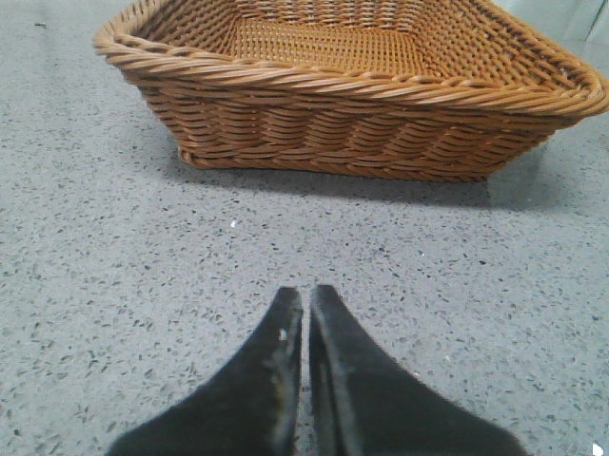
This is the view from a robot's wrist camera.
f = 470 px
Query: How far must you still advance to be level with the brown wicker basket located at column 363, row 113? No need to be exact.
Result: around 115 mm
Query: Where do I need to move, side to side and up and down, to be pointing at the brown wicker basket? No need to be exact.
Result: 28 mm right, 38 mm up
